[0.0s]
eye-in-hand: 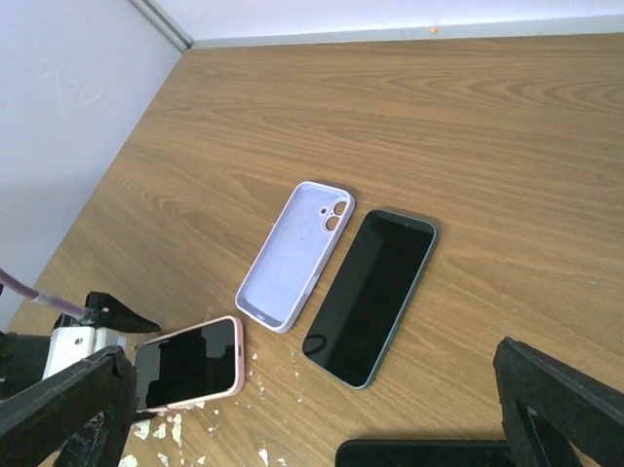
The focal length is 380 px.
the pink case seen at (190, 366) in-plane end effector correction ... 12.5 cm left, 21.8 cm down.
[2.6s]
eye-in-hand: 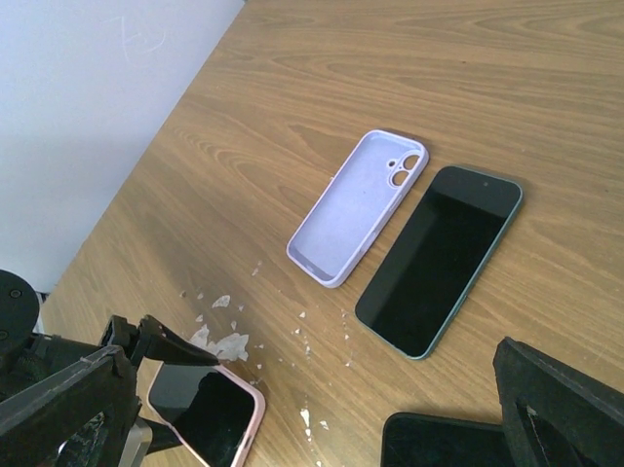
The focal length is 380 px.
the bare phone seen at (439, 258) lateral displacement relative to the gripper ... 9.3 cm right.
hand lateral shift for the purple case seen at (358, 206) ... 4.1 cm right.
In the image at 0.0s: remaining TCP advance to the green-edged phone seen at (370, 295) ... 19.1 cm.
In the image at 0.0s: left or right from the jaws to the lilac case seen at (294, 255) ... Left.
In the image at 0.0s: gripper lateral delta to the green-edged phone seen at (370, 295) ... 4.7 cm right.
